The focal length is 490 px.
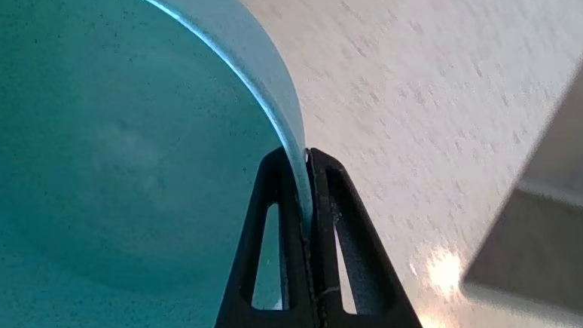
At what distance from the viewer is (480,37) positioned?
33.2 centimetres

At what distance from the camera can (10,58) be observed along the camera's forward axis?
0.145 m

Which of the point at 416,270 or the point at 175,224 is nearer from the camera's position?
the point at 175,224

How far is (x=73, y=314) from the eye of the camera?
0.158 meters

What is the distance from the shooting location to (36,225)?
0.166m

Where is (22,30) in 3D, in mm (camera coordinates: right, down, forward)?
(-81, -40, 141)

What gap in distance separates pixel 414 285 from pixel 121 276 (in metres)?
0.287

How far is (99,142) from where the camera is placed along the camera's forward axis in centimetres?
16.9

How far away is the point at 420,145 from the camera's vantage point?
14.29 inches

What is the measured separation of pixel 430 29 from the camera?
333 millimetres

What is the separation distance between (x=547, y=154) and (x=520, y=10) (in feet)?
0.680

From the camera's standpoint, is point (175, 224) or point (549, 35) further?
point (549, 35)

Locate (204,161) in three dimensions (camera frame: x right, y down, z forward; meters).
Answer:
(-0.031, -0.001, 0.172)

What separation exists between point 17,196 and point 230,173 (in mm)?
75

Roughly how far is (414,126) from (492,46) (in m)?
0.072

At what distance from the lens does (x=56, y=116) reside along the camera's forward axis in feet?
0.530

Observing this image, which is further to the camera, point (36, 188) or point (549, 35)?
point (549, 35)

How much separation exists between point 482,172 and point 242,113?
25.8cm

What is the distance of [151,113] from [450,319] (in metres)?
0.341

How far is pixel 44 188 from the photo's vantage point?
167 millimetres

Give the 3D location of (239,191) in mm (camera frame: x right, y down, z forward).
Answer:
(-19, 10, 172)
